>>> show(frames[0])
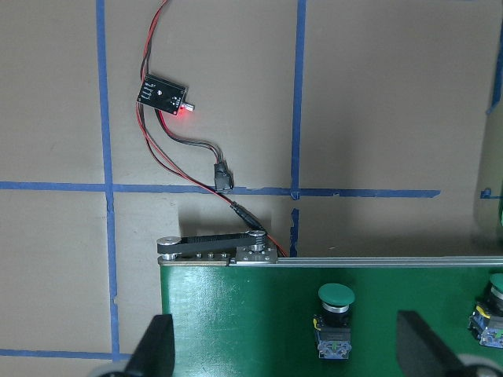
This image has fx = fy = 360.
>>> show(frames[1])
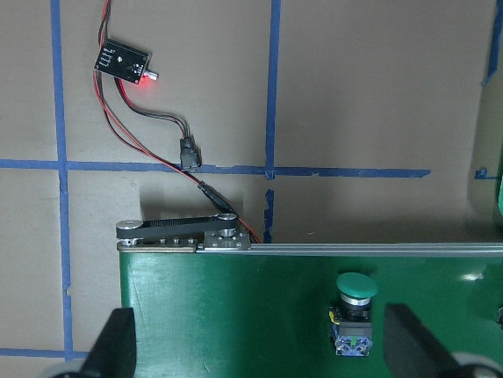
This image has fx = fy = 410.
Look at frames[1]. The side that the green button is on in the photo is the right.
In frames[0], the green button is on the right.
